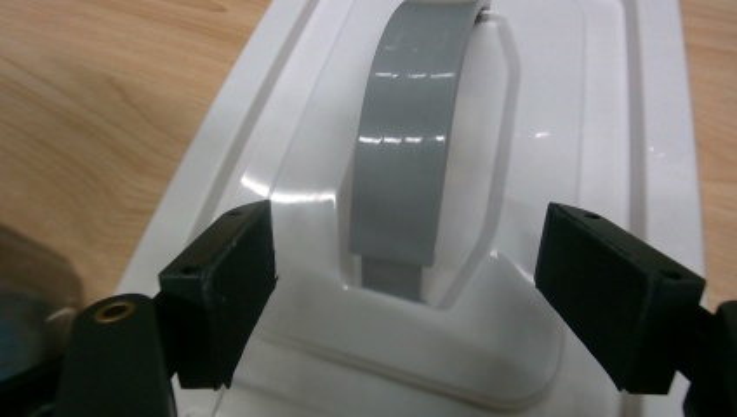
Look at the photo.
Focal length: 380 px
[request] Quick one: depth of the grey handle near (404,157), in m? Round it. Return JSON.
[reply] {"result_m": 0.10}
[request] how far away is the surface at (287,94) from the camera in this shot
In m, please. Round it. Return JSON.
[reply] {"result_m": 0.15}
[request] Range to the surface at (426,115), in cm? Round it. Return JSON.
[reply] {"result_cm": 10}
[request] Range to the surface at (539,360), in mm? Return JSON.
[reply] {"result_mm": 107}
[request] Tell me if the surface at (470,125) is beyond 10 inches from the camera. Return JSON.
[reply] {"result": false}
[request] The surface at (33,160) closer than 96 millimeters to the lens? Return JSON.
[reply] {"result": false}
